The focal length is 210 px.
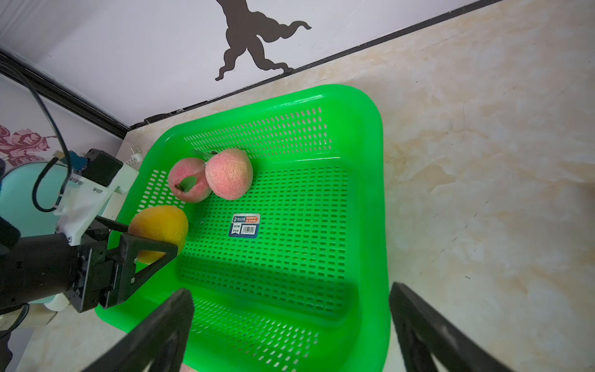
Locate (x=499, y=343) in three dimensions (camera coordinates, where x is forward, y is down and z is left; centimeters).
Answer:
(17.2, 12.6, -17.2)

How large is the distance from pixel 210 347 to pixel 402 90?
1.226 feet

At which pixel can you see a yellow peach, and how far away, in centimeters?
(159, 225), 28.8 centimeters

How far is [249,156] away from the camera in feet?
1.126

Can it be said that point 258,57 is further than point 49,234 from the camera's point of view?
Yes

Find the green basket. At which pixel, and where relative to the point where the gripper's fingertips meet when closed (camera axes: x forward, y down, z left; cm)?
(376, 193), offset (7.5, -4.0, -7.0)

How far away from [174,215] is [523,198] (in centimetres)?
40.9

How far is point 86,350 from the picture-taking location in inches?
15.01

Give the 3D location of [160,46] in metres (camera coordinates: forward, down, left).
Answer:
(0.462, -0.276, 0.290)

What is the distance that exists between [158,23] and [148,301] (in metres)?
0.476

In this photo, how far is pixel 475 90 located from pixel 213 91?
53.1 cm

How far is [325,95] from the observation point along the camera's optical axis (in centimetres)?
23.9

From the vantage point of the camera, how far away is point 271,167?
0.347 metres

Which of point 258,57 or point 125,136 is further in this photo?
point 125,136

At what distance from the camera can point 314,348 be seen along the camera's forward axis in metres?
0.193

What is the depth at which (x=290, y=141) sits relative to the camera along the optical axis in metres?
0.302

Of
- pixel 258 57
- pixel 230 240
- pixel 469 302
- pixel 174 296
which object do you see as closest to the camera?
pixel 174 296

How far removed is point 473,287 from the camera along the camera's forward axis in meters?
0.190

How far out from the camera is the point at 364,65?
35.3 centimetres
